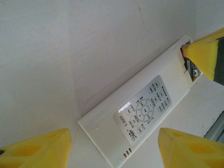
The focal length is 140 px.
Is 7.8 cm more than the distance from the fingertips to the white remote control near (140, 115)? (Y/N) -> Y
